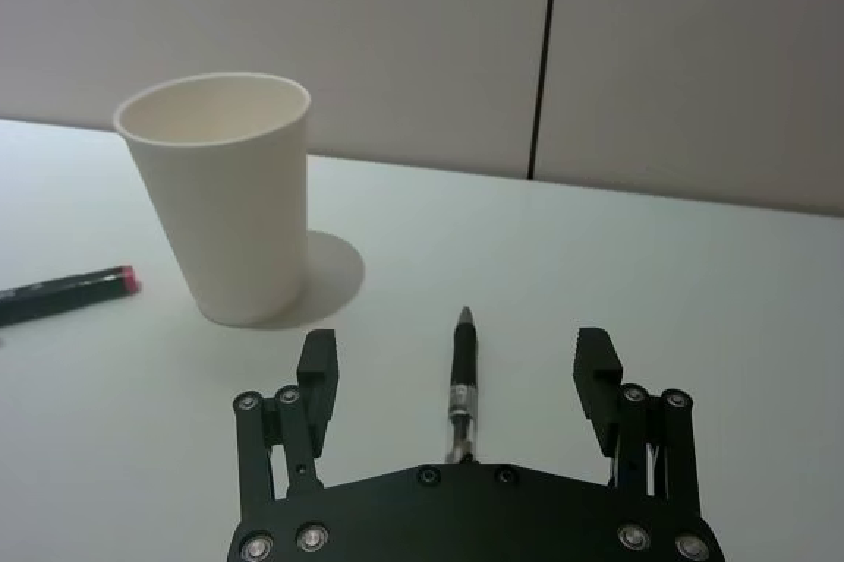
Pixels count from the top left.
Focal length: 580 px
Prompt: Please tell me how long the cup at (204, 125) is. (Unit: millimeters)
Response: 128 mm

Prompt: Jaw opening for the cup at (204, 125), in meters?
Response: 0.074 m

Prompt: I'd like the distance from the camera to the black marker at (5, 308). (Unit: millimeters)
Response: 301 mm

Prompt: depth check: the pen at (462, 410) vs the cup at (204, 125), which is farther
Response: the cup

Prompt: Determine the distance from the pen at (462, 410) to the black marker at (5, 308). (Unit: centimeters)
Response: 24.6 cm

